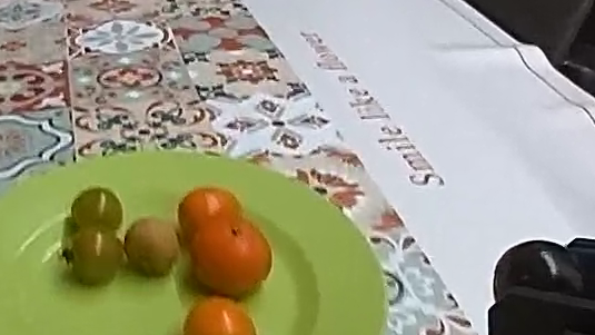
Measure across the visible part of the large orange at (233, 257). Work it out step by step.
True size ~ 3.9 cm
Edge pixels: (191, 264), (270, 251)
Size in pixels = sqrt((270 - 191)**2 + (264 - 251)**2) = 80 px
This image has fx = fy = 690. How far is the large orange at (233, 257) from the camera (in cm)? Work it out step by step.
Distance = focal length * true size / size in pixels = 690 * 3.9 / 80 = 33.6 cm
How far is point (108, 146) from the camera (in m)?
0.465
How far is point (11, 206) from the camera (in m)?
0.370
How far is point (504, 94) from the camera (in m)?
0.582
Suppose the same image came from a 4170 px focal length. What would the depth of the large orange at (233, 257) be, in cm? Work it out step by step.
Distance = focal length * true size / size in pixels = 4170 * 3.9 / 80 = 203.3 cm
